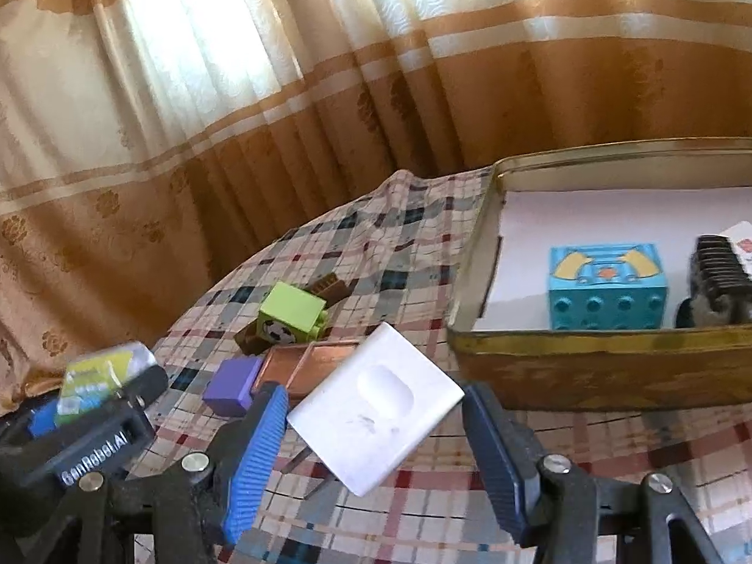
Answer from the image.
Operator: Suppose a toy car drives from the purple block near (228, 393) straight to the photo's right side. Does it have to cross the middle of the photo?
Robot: yes
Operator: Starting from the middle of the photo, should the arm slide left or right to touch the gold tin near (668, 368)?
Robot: right
